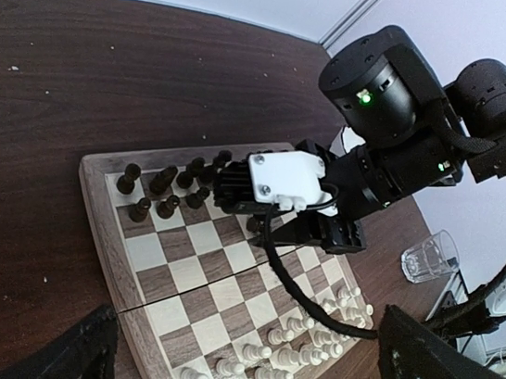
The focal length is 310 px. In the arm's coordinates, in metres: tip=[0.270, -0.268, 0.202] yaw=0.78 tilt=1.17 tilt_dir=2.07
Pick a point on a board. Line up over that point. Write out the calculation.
Board: pixel (197, 293)
Where the gripper would land: (131, 344)
Offset right in the image ≈ 0.053 m
Offset up in the image ≈ 0.055 m
Image right, in the arm's axes = (cos(yaw), sin(yaw)) = (cos(0.78), sin(0.78)) = (0.711, 0.703)
Image up, in the arm's axes = (-sin(yaw), cos(yaw)) = (-0.703, 0.711)
Move = offset right × image right + offset up × image up = 0.053 × (0.711, 0.703) + 0.055 × (-0.703, 0.711) = (-0.001, 0.076) m
Goal = tip + move = (0.270, -0.268) + (-0.001, 0.076) = (0.269, -0.192) m
Length of the move = √((-0.001)² + 0.076²) = 0.076 m
Lined up before moving (within 0.02 m)? 0.076 ≥ 0.02, so no
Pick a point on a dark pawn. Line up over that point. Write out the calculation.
Dark pawn: pixel (125, 183)
Where the gripper would land: (131, 344)
Offset right in the image ≈ -0.033 m
Offset up in the image ≈ 0.131 m
Image right, in the arm's axes = (cos(yaw), sin(yaw)) = (cos(0.78), sin(0.78)) = (0.711, 0.703)
Image up, in the arm's axes = (-sin(yaw), cos(yaw)) = (-0.703, 0.711)
Move = offset right × image right + offset up × image up = -0.033 × (0.711, 0.703) + 0.131 × (-0.703, 0.711) = (-0.116, 0.070) m
Goal = tip + move = (0.270, -0.268) + (-0.116, 0.070) = (0.154, -0.198) m
Length of the move = √((-0.116)² + 0.070²) = 0.135 m
Lined up before moving (within 0.02 m)? 0.135 ≥ 0.02, so no
